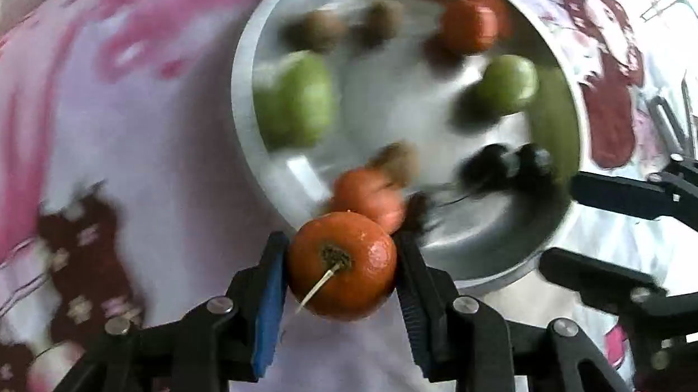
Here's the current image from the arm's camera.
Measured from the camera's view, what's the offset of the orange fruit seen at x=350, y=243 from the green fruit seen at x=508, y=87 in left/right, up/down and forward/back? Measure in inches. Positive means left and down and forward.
+4.0, +2.7, -3.7
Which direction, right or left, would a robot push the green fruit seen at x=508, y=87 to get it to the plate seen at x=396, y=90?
left
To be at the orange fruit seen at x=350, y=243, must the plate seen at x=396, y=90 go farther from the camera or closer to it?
closer
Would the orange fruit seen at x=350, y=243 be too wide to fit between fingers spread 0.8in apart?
yes
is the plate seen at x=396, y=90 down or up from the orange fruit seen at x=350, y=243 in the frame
up
